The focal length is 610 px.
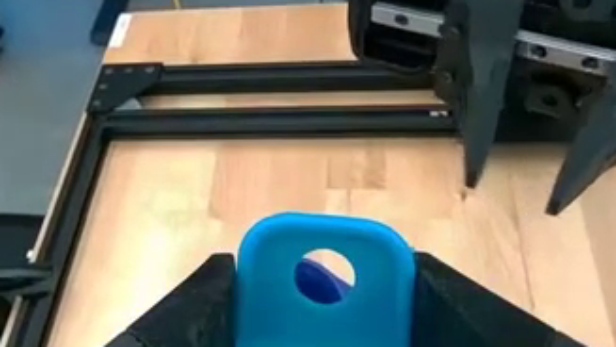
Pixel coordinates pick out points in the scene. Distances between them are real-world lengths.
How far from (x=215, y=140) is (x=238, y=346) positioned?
43.1 centimetres

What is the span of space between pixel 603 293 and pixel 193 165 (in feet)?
1.040

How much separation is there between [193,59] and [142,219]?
172mm

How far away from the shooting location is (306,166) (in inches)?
19.60

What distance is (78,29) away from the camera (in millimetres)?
2005

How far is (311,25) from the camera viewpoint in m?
0.586

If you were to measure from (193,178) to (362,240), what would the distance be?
412 millimetres

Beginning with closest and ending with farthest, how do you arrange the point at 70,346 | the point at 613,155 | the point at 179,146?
1. the point at 613,155
2. the point at 70,346
3. the point at 179,146

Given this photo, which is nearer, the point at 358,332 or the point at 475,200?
the point at 358,332

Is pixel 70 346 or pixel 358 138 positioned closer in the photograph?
pixel 70 346

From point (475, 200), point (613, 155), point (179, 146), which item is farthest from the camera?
point (179, 146)

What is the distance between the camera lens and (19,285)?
417 millimetres

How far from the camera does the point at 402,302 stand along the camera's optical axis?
100mm

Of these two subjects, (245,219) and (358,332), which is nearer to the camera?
(358,332)

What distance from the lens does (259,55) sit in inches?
22.21

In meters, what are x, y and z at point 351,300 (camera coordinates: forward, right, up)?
(0.101, 0.007, -0.021)

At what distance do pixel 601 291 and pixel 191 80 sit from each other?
1.183 feet

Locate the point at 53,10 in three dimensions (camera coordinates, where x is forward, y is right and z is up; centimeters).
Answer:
(208.4, -89.9, 57.6)

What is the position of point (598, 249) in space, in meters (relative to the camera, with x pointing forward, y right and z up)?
(0.436, 0.199, -0.053)

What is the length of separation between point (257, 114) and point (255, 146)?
0.027m

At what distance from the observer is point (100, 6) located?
205.0 cm

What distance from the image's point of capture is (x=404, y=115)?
50.9cm

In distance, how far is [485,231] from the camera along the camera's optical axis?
0.451 meters
